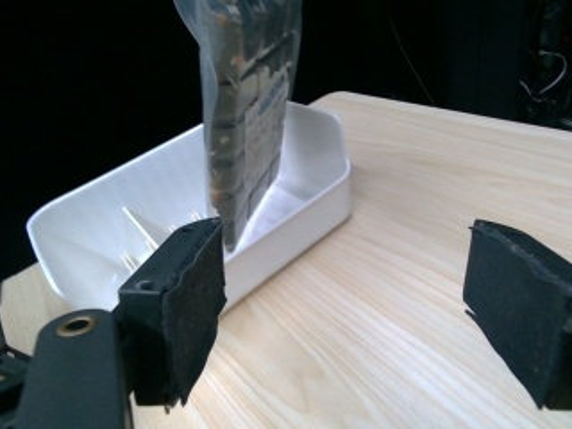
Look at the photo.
Depth of the point at column 483, row 74 minus depth of the point at column 294, row 372, in m?
About 0.93 metres
Find the bag. Give the pixel, then the depth in m.
column 245, row 108, 0.24 metres
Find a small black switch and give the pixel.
I can't spot any small black switch.
is the point at column 154, row 202 further away than 0.2 metres from cam
Yep
